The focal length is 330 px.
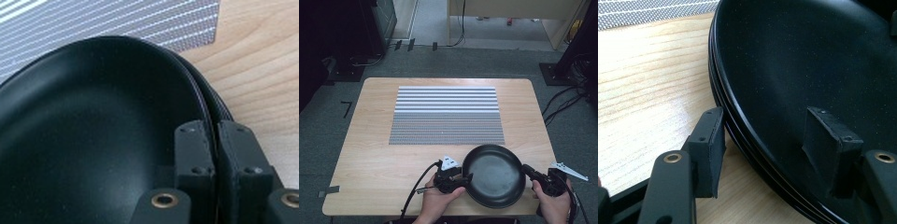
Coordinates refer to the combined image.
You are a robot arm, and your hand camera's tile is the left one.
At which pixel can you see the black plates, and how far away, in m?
(53, 158), 0.202 m

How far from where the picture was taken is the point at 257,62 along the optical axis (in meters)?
0.184

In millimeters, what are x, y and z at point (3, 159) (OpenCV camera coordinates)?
(-93, 31, 219)

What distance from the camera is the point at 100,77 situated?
19.6 cm

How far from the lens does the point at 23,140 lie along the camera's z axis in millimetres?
219

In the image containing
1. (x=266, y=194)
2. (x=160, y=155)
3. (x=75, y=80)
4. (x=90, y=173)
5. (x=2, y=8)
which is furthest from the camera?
(x=2, y=8)

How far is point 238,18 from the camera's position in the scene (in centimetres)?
21.2

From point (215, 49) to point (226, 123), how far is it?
0.120 metres

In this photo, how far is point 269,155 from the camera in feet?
0.489

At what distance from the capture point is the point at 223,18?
22.1 centimetres

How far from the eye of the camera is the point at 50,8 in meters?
0.403

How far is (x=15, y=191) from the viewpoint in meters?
0.206

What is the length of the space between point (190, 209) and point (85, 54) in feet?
0.501

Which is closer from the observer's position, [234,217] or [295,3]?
[234,217]

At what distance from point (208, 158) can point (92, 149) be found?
115mm

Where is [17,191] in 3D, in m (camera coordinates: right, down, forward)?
(-0.080, 0.049, 0.205)

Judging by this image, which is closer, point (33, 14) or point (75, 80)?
point (75, 80)

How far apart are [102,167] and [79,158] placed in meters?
0.020
